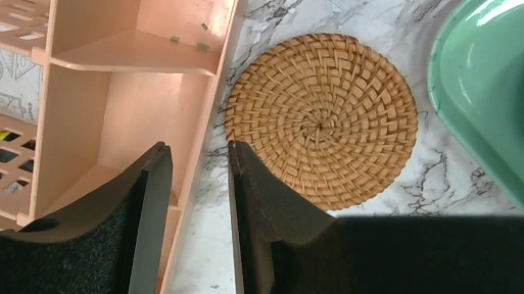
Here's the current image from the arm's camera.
> So is the green tray at (485, 58) left of the fingers, or right of them? Reply in plain English.
To grasp the green tray at (485, 58), the jaws have to slide right.
> how far left-right is the woven coaster at (324, 109) relative to the hand
Reply in plain English.
With respect to the gripper tips, the lateral displacement of the woven coaster at (324, 109) is 6.7 centimeters right.
> Is the green tray at (485, 58) still farther away than 10 centimeters along the line the tool tip is pointing?
no
> Would the woven coaster at (324, 109) remain out ahead of the end effector after it moves 10 centimeters forward?
no
